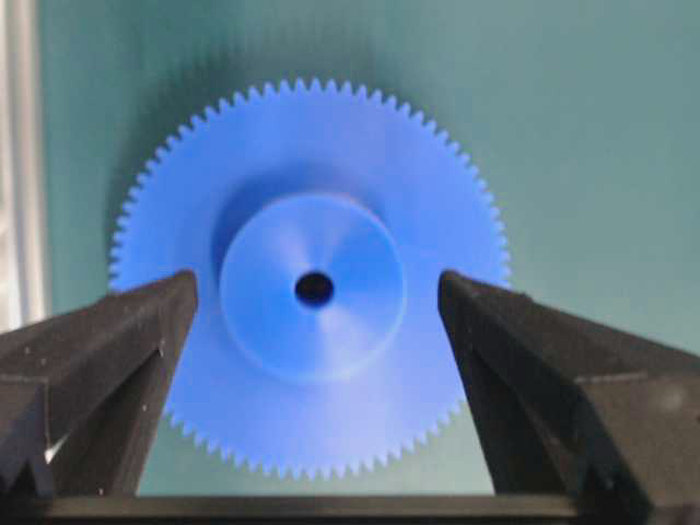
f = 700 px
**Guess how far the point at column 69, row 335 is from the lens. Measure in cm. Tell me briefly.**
That's 11.6 cm.

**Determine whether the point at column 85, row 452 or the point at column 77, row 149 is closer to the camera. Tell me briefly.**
The point at column 85, row 452, it seems.

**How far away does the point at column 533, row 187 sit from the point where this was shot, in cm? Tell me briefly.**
The camera is 24.3 cm from the point at column 533, row 187.

